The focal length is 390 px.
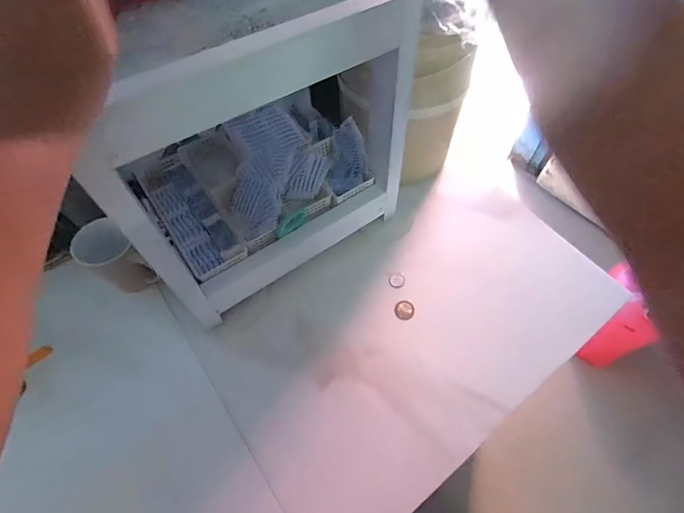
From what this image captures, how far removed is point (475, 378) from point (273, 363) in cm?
28.2

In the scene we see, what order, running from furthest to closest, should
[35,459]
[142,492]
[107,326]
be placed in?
[107,326] > [142,492] > [35,459]

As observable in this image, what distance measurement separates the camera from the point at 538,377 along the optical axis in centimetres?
48.6

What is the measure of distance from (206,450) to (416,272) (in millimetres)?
408

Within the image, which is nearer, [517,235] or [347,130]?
[517,235]

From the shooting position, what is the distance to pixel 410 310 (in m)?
0.579

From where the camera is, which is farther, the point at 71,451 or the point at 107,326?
the point at 107,326

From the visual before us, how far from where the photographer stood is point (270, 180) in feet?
1.951

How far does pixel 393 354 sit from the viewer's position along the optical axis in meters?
0.562

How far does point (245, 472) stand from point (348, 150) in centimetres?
51.2

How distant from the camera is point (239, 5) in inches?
16.83

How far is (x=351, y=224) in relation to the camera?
617mm

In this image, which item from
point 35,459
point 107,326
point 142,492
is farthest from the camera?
point 107,326

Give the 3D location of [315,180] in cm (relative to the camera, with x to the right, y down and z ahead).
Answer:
(-3.9, -11.7, 59.9)

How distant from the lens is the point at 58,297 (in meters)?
0.523

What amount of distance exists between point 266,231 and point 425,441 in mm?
355

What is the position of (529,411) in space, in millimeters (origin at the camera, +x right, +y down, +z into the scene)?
(328, 270, 655)

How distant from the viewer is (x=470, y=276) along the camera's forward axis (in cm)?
55.8

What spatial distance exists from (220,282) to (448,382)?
0.344 metres

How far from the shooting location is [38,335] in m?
0.495

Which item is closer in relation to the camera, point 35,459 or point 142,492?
point 35,459

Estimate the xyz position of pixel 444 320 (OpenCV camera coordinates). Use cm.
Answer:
(15.3, 9.4, 56.2)

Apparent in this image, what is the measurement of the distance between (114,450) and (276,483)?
8.52 inches
